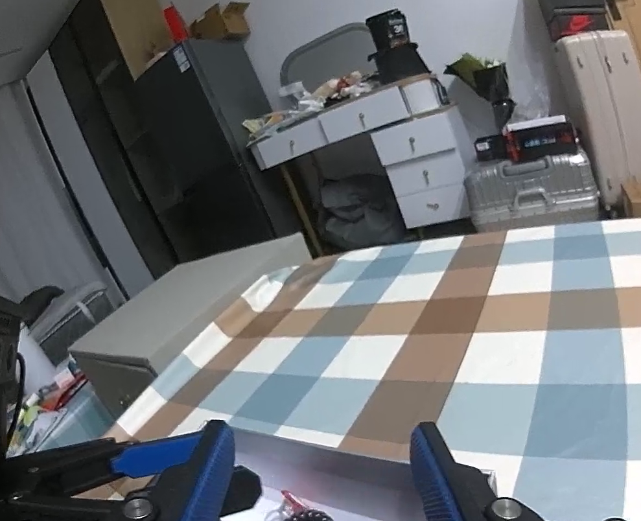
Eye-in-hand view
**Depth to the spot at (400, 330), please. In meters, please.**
0.369 m

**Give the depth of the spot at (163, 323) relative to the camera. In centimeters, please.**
54.4 cm

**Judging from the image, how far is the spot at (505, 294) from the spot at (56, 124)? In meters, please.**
3.360 m

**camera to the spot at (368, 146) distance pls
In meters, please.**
2.095 m

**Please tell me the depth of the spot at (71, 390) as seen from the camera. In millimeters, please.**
842 mm

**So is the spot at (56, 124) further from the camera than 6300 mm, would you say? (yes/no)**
no

